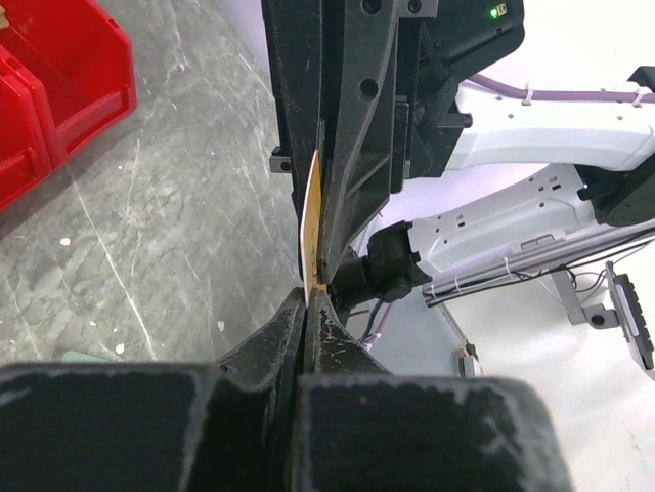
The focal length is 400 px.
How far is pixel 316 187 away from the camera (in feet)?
0.511

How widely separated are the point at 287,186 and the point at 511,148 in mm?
347

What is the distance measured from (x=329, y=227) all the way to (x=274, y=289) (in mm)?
347

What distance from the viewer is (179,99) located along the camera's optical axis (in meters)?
0.482

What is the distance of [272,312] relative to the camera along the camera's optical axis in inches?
18.74

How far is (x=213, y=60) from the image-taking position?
570 millimetres

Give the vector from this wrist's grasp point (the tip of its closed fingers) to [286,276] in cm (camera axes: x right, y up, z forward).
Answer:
(-5.4, -1.7, 37.3)

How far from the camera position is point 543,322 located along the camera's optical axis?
99.8 cm

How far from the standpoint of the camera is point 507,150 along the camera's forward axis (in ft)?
1.081

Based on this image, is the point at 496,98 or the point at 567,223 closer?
the point at 496,98

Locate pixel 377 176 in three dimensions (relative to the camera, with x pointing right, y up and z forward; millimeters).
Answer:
(26, 36, 202)

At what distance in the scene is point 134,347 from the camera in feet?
0.283

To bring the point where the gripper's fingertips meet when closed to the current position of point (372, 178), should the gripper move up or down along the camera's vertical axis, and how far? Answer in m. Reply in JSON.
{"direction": "up", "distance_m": 0.054}

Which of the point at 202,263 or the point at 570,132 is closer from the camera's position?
the point at 570,132

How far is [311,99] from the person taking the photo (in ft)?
0.538

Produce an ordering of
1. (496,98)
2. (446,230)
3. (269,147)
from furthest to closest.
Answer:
(269,147), (446,230), (496,98)

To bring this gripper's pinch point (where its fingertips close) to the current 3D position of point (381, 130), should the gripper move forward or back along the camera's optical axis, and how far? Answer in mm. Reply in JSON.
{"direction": "forward", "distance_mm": 40}

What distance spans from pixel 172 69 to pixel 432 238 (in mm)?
382

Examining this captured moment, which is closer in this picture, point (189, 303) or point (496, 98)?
point (496, 98)

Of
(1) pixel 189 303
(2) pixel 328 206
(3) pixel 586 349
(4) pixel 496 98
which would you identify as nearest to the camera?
(2) pixel 328 206

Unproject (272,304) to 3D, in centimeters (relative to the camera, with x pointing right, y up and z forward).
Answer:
(-6.4, -6.7, 48.0)

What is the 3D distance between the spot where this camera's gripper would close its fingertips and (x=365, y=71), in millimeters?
92

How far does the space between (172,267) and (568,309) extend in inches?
31.02

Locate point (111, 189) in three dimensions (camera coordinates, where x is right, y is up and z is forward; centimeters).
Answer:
(-19.7, 5.4, 36.3)

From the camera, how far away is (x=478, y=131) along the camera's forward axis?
12.12 inches

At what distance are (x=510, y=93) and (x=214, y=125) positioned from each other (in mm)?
355

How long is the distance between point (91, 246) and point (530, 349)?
103.8 centimetres
